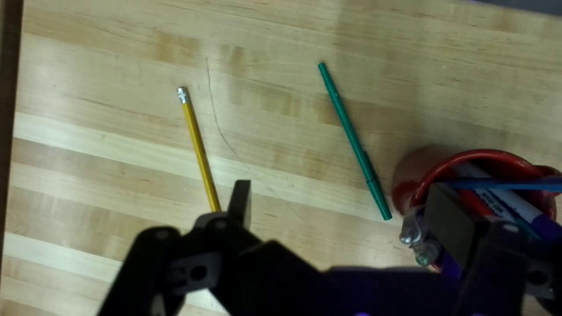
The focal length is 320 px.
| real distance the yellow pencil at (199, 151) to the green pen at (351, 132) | 14 cm. |
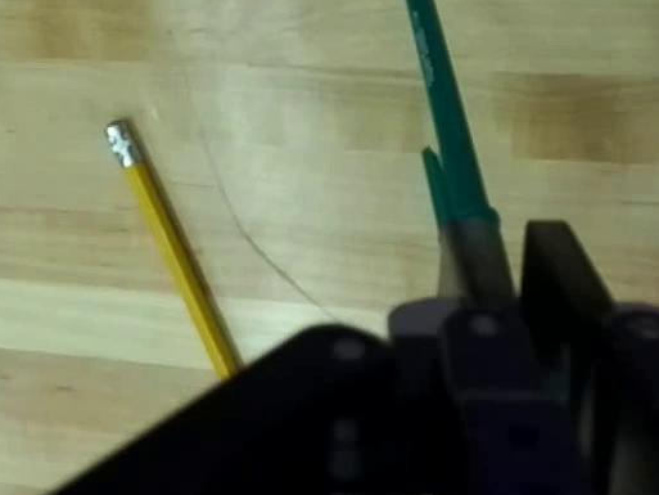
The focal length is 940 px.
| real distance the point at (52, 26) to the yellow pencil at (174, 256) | 9 cm. |
